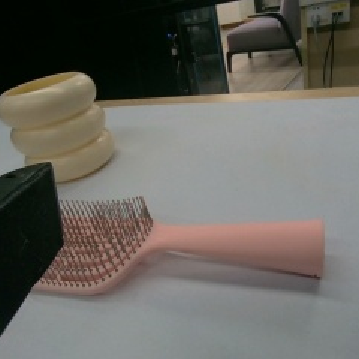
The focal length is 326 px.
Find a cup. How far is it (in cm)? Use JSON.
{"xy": [57, 125], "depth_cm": 32.4}
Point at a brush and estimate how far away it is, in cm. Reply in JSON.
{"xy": [178, 242], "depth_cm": 19.9}
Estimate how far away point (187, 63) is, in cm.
168.0
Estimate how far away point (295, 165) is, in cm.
27.8
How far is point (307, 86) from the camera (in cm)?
153.4
